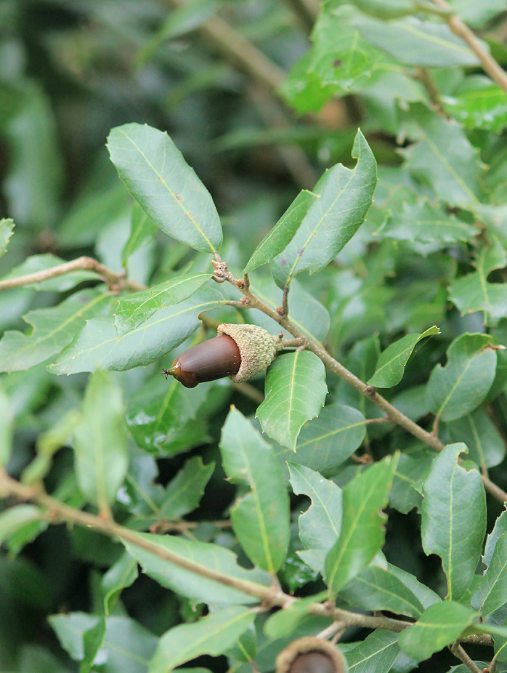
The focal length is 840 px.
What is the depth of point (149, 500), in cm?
28.4
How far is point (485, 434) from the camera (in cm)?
25.6
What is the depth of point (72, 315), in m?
0.258
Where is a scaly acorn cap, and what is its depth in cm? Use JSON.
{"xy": [252, 348], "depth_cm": 22.2}
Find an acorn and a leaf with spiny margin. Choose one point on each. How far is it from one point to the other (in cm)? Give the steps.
Acorn: at (227, 355), depth: about 22.0 cm
Leaf with spiny margin: at (136, 340), depth: about 22.1 cm
Offset across the image: about 2.4 cm
Depth offset = 22.1 - 22.0 = 0.1 cm
Total distance = sqrt(offset across the image^2 + depth offset^2) = sqrt(2.4^2 + 0.1^2) = 2.4 cm
